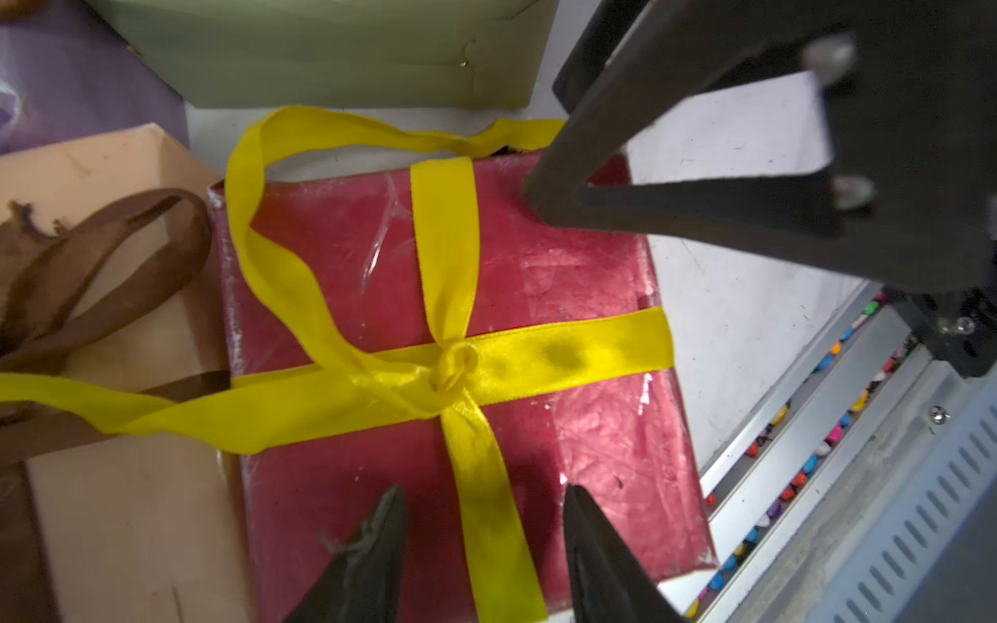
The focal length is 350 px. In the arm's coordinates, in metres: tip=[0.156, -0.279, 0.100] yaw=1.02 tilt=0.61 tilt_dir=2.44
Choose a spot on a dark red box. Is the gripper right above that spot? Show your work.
Dark red box: pixel (566, 270)
Going straight down, the gripper lands at: (489, 498)
Error right in the picture ≈ 0.025 m
Error up in the picture ≈ 0.062 m
Picture right, in the arm's axes = (cos(yaw), sin(yaw)) = (cos(1.02), sin(1.02)) = (0.523, 0.852)
Picture up, in the arm's axes = (-sin(yaw), cos(yaw)) = (-0.852, 0.523)
Move = error right × picture right + error up × picture up = 0.025 × (0.523, 0.852) + 0.062 × (-0.852, 0.523) = (-0.040, 0.054) m
New position = tip + move = (0.156, -0.279) + (-0.040, 0.054) = (0.116, -0.225) m
Length of the move = √((-0.040)² + 0.054²) = 0.067 m
Lined up (within 0.02 m)? 0.067 ≥ 0.02, so no
